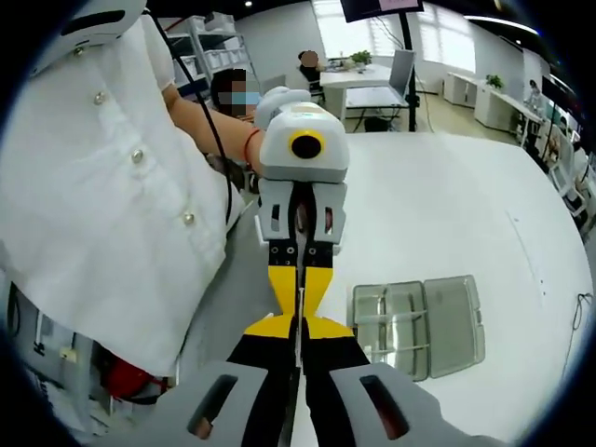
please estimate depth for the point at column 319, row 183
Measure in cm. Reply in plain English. Measured from the camera, the point at column 319, row 183 is 17.9cm away.
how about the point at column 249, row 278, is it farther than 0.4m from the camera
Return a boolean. false
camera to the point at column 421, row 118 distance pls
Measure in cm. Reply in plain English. In camera coordinates, the point at column 421, row 118 has a depth of 225.7cm.
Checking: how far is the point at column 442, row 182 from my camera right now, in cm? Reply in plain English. The camera is separated from the point at column 442, row 182 by 43.7cm.
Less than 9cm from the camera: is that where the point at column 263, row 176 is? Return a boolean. false
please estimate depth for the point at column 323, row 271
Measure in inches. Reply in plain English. The depth of the point at column 323, row 271 is 5.7in.
